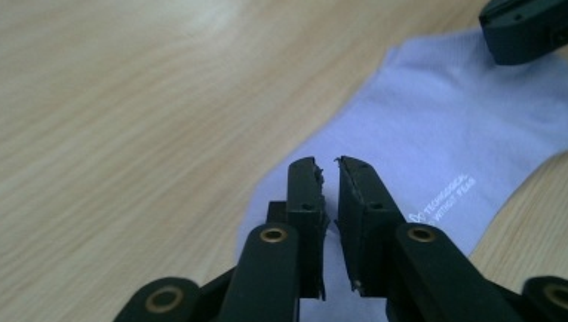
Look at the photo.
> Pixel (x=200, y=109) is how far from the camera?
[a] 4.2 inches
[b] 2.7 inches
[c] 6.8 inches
c
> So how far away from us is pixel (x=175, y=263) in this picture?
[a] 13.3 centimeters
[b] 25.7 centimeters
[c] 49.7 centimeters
a
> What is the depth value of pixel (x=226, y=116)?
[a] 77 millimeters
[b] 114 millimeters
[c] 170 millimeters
c
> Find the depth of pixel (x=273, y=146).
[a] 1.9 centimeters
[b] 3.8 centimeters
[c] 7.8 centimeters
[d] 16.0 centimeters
d
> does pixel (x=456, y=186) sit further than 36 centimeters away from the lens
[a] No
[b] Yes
a
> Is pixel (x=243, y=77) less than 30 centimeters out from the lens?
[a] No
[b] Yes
b
